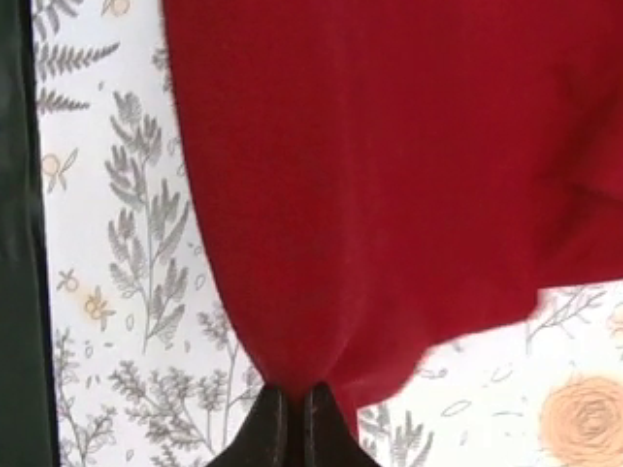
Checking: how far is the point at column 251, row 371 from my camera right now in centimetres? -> 32.8 centimeters
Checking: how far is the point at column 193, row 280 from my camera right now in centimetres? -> 32.7 centimeters
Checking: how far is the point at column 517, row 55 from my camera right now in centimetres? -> 29.3 centimeters
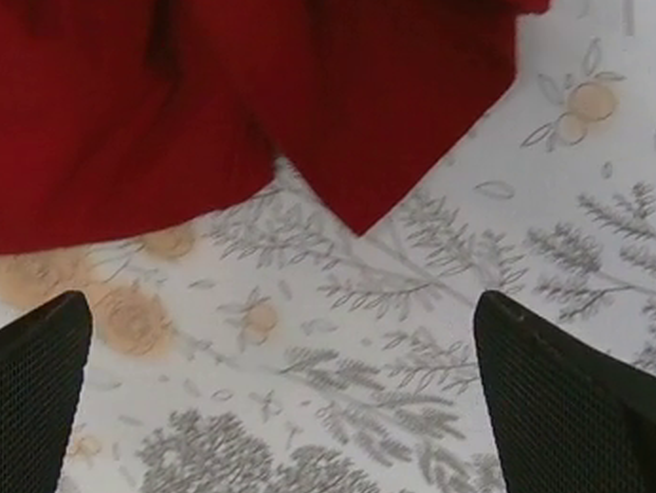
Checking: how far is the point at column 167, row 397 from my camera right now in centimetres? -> 28.6 centimeters
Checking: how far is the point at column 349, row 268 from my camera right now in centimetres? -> 25.6 centimeters
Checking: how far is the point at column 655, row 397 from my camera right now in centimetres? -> 9.5 centimeters
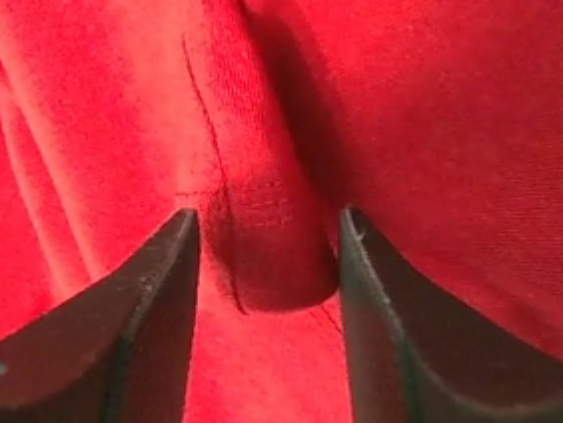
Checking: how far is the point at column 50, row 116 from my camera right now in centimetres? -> 19.2 centimeters
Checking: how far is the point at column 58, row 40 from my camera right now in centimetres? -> 18.2 centimeters
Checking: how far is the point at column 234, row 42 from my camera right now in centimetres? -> 14.2 centimeters
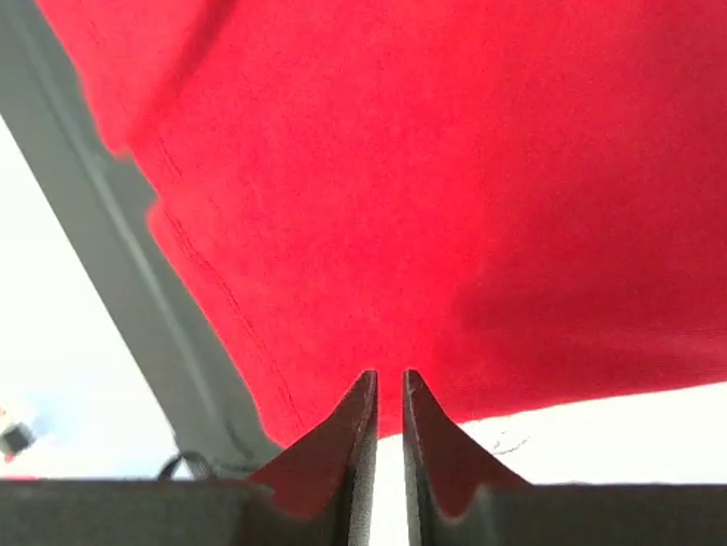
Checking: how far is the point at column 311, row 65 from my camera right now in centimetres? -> 16.8 centimeters
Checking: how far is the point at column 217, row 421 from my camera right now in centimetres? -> 30.7 centimeters
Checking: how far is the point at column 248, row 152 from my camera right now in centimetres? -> 20.2 centimeters
